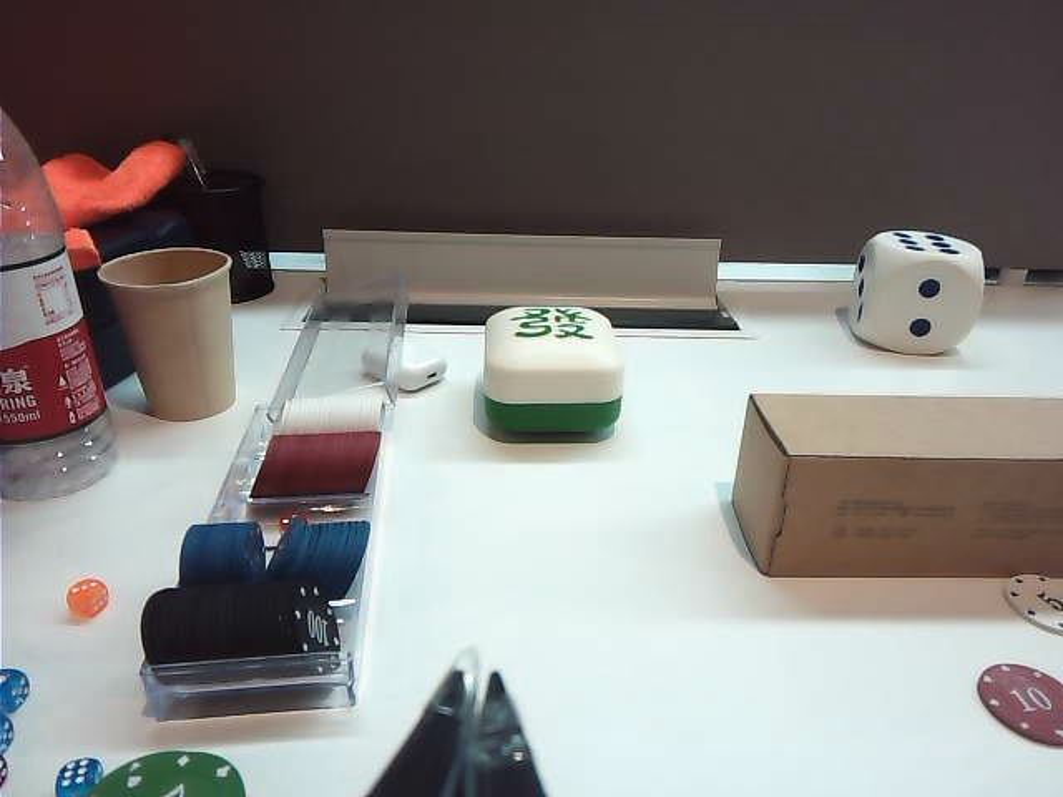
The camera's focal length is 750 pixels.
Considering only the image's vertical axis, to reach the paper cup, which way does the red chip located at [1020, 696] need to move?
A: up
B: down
A
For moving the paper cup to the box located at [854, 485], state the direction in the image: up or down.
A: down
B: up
A
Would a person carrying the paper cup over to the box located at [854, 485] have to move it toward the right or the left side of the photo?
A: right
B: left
A
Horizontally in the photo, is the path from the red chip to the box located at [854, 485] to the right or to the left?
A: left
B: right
A
